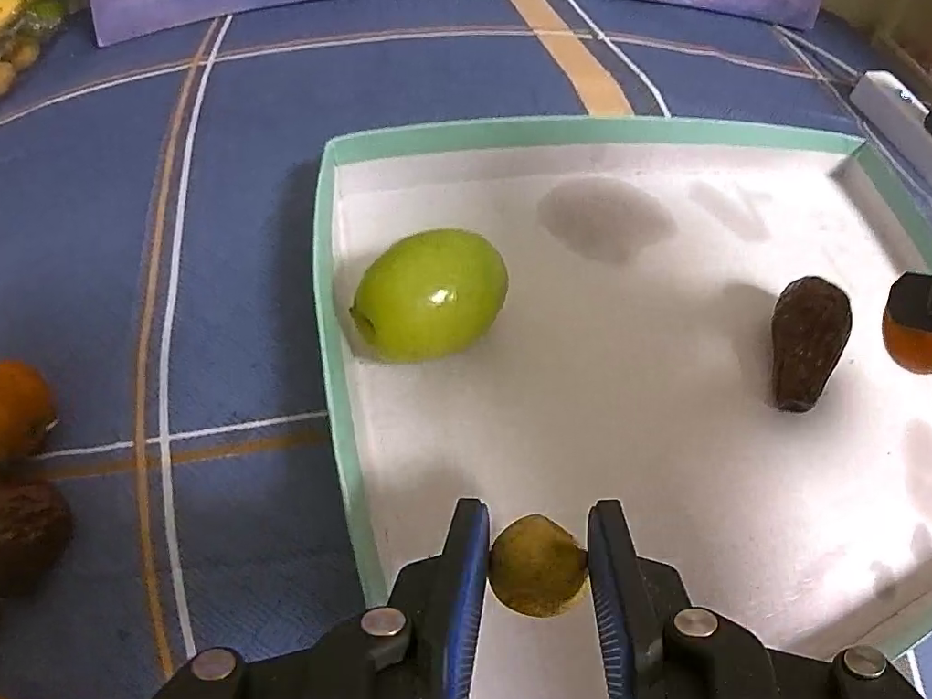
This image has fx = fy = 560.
Prompt: Of the green apple at pixel (432, 291) and the white tray, which one is farther from the camera?
Response: the white tray

Prompt: What's the green apple at pixel (432, 291)'s width in centimetres?
Response: 5.0 centimetres

